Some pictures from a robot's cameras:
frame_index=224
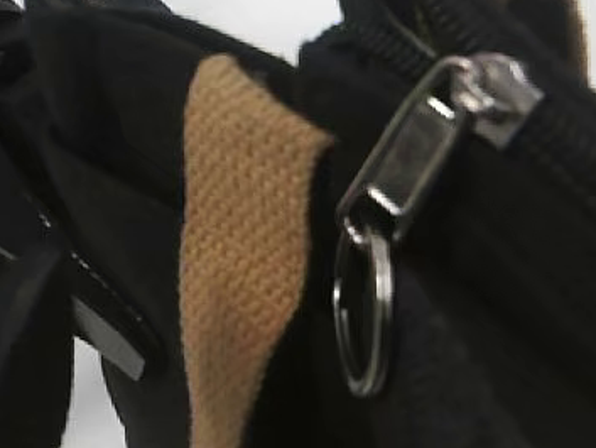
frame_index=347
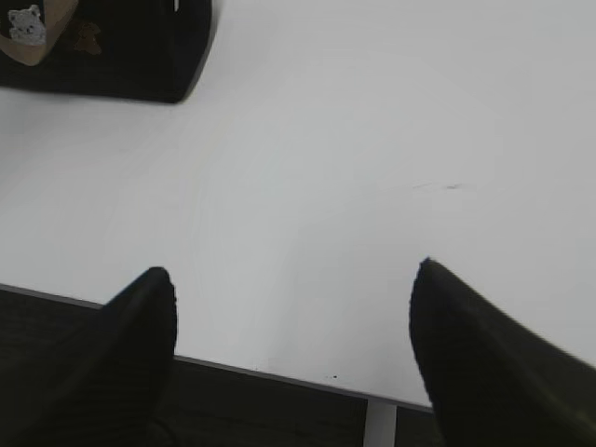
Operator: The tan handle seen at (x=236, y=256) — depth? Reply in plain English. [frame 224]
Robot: The tan handle seen at (x=236, y=256) is at a depth of 13.3 cm.
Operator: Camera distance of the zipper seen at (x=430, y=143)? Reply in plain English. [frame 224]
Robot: The range from the camera to the zipper seen at (x=430, y=143) is 10.8 cm.
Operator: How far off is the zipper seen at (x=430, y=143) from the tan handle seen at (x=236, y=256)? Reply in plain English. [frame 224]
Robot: Going straight from the tan handle seen at (x=236, y=256) to the zipper seen at (x=430, y=143) covers 4.0 cm.
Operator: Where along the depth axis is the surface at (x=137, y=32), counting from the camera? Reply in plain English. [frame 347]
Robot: The range from the camera to the surface at (x=137, y=32) is 40.1 cm.
